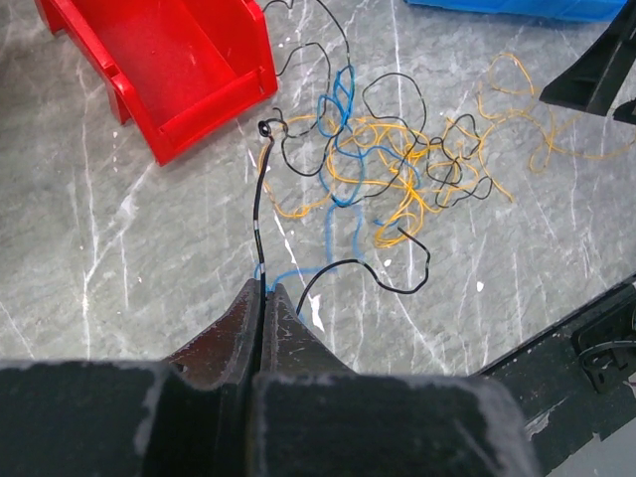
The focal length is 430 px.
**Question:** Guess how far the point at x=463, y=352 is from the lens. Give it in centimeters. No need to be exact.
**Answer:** Roughly 43 centimeters.

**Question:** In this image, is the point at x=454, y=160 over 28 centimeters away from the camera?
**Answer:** Yes.

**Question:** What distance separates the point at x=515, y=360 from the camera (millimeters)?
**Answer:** Roughly 446 millimeters.

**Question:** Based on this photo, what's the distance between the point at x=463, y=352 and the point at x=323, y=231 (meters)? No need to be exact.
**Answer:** Roughly 0.18 meters.

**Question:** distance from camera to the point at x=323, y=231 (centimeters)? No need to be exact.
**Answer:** Roughly 39 centimeters.

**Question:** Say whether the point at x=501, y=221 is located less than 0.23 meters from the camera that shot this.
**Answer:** No.

